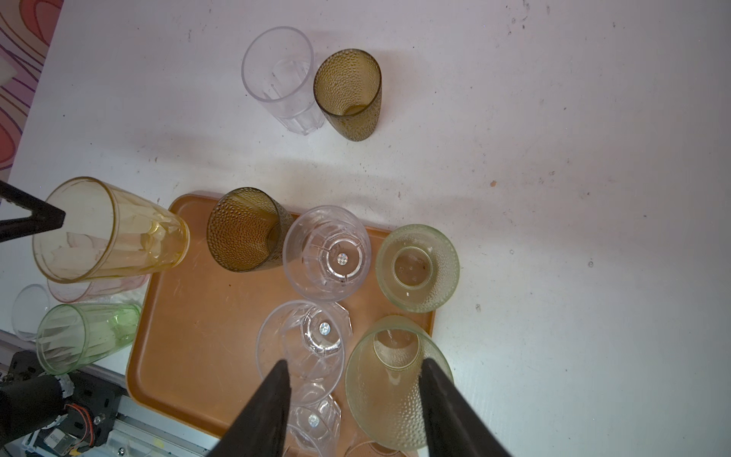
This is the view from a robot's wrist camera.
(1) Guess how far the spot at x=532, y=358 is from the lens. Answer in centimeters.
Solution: 27.1 cm.
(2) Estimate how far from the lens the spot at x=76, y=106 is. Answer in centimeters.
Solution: 44.7 cm.
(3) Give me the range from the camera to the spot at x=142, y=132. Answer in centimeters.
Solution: 41.1 cm.
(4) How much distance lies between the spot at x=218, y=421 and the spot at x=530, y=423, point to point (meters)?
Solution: 0.360 m.
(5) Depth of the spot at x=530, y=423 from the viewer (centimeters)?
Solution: 26.4 cm.
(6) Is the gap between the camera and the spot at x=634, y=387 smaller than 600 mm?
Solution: Yes.
